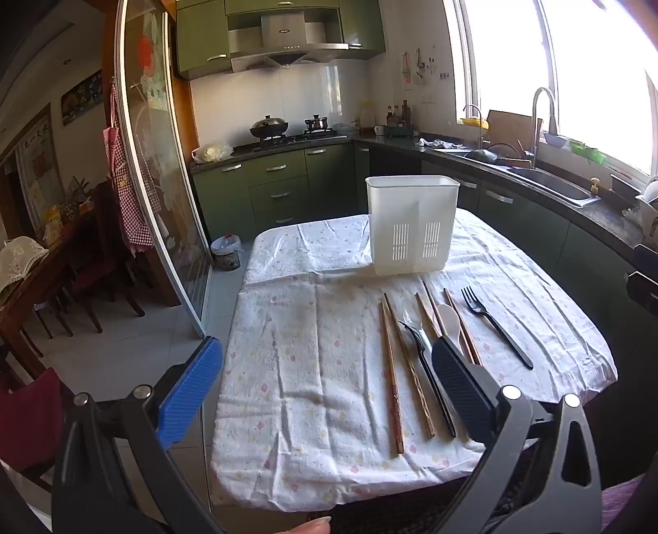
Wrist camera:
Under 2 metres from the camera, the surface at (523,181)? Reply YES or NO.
YES
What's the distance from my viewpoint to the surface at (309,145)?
~1.769 metres
